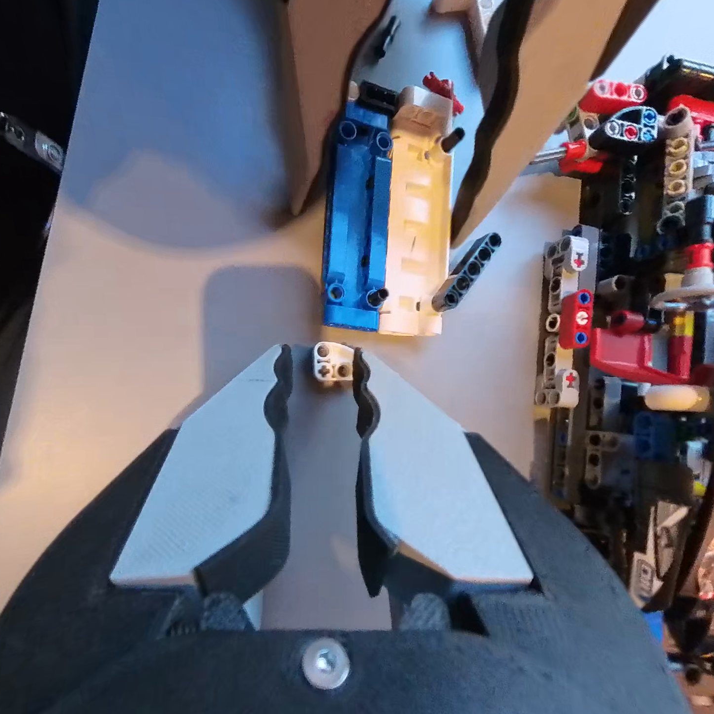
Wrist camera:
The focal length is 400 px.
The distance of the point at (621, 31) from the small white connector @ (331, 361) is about 4.9 inches.
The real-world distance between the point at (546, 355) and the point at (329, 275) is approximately 3.9 inches.
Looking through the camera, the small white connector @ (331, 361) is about 6.1 inches away.
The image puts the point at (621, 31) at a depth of 4.8 inches.
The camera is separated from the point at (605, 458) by 6.4 inches.
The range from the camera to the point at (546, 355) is 7.1 inches.
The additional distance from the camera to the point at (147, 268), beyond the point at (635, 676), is 3.9 inches.
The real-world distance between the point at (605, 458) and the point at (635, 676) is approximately 5.0 inches.
